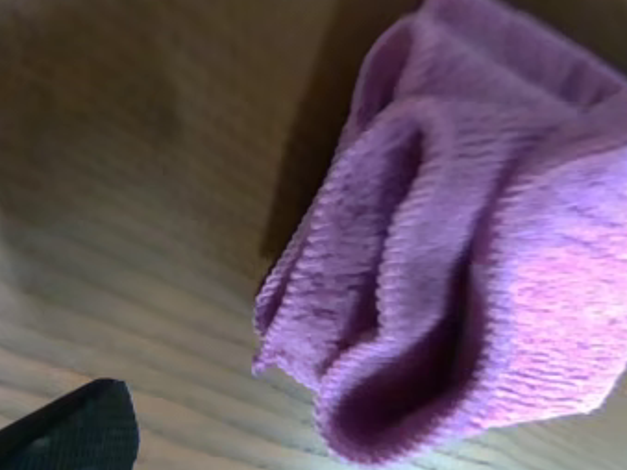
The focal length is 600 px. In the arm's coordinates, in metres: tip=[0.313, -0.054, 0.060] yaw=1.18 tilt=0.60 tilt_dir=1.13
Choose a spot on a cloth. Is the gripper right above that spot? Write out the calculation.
Cloth: pixel (470, 278)
Going straight down, the gripper lands at: (301, 297)
Error right in the image ≈ 0.029 m
Error up in the image ≈ 0.002 m
Image right, in the arm's axes = (cos(yaw), sin(yaw)) = (cos(1.18), sin(1.18)) = (0.381, 0.925)
Image up, in the arm's axes = (-sin(yaw), cos(yaw)) = (-0.925, 0.381)
Move = error right × image right + error up × image up = 0.029 × (0.381, 0.925) + 0.002 × (-0.925, 0.381) = (0.009, 0.028) m
Goal = tip + move = (0.313, -0.054) + (0.009, 0.028) = (0.322, -0.026) m
Length of the move = √(0.009² + 0.028²) = 0.029 m
Lined up (within 0.02 m)? 0.029 ≥ 0.02, so no
